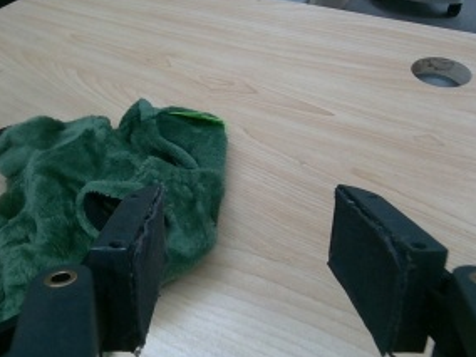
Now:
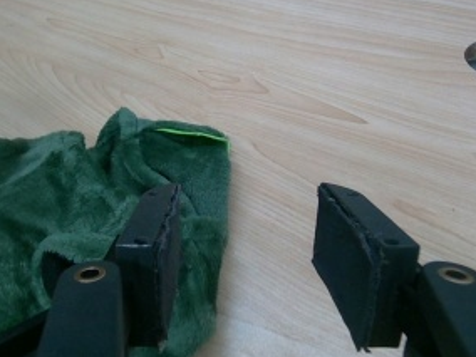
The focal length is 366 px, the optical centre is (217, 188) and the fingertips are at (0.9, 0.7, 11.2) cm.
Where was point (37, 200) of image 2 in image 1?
[77, 160]
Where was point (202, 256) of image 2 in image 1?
[207, 193]
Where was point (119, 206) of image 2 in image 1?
[143, 163]
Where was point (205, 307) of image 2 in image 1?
[209, 223]
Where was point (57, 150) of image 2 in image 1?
[90, 128]
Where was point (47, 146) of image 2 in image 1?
[81, 126]
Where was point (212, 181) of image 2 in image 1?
[213, 149]
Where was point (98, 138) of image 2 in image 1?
[120, 122]
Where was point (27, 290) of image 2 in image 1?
[72, 221]
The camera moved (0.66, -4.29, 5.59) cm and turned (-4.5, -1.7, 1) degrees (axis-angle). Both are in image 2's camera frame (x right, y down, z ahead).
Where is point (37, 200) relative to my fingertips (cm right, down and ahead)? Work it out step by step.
In image 1: (77, 160)
Lens distortion: small
Without the rotation = (77, 160) rotated by (4.5, 1.7, -1) degrees = (87, 134)
Disparity in y = 134 - 200 = -66 px
Pixels from centre = 134 - 188 = -54 px
Depth = (focal length × move down - pixels from centre × move ahead) / disparity = (366 × (-4.29) - (-54) × 5.59) / (-66) = (-1570.14 - (-301.86)) / (-66) = -1268.28 / (-66) = 19.2 cm
Right of the camera = (x - centre x) × depth / focal length = (37 - 217) × 19.2 / 366 = -9.4 cm
Down from the camera = (y - centre y) × depth / focal length = (200 - 188) × 19.2 / 366 = 0.6 cm
Offset = (right, down, depth) - fingertips = (-9.4, 0.6, 19.2) - (0.9, 0.7, 11.2) = (-10.3, -0.1, 8.0) cm
Between the fingers? no
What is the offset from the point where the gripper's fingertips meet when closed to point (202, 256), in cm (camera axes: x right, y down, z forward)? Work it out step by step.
In image 1: (207, 193)
Lens distortion: small
Without the rotation = (207, 193) rotated by (4.5, 1.7, -1) degrees = (218, 164)
Disparity in y = 164 - 256 = -92 px
Pixels from centre = 164 - 188 = -24 px
Depth = (focal length × move down - pixels from centre × move ahead) / disparity = (366 × (-4.29) - (-24) × 5.59) / (-92) = (-1570.14 - (-134.16)) / (-92) = -1435.98 / (-92) = 15.6 cm
Right of the camera = (x - centre x) × depth / focal length = (202 - 217) × 15.6 / 366 = -0.6 cm
Down from the camera = (y - centre y) × depth / focal length = (256 - 188) × 15.6 / 366 = 2.9 cm
Offset = (right, down, depth) - fingertips = (-0.6, 2.9, 15.6) - (0.9, 0.7, 11.2) = (-1.5, 2.2, 4.4) cm
Between the fingers? no
